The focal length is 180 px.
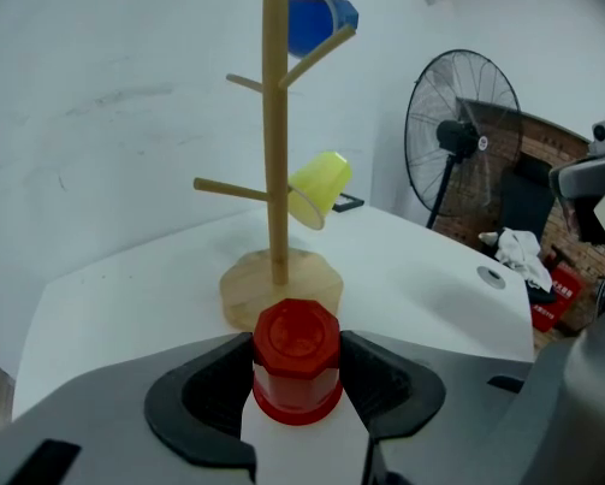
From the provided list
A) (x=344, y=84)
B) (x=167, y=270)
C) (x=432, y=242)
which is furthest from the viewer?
(x=344, y=84)

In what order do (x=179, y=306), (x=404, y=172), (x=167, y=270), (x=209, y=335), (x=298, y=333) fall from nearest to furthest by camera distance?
(x=298, y=333) < (x=209, y=335) < (x=179, y=306) < (x=167, y=270) < (x=404, y=172)

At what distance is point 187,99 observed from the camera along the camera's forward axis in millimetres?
255

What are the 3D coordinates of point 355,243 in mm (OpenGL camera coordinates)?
(102, -2, -344)

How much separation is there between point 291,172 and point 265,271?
34.8 centimetres

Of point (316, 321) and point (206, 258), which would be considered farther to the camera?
point (206, 258)

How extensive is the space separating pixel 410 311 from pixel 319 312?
178 mm

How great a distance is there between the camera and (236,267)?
0.820ft

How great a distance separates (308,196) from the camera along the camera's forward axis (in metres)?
0.176

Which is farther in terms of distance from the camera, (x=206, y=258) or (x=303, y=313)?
(x=206, y=258)

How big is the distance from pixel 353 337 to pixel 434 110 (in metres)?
0.941

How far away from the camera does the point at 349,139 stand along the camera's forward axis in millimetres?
598

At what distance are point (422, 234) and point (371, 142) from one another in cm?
50.0

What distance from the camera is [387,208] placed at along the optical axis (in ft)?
3.513

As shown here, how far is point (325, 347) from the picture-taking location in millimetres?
82

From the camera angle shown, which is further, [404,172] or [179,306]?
[404,172]

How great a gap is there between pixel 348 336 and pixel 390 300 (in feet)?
0.564

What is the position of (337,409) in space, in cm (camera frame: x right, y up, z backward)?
(3.0, -13.6, -11.5)

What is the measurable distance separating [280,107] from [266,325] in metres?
0.158

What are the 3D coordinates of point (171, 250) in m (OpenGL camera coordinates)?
(-0.243, -0.015, -0.289)

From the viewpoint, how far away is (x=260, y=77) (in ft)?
1.059

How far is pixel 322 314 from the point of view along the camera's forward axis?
0.319 ft

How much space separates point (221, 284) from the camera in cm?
21.9
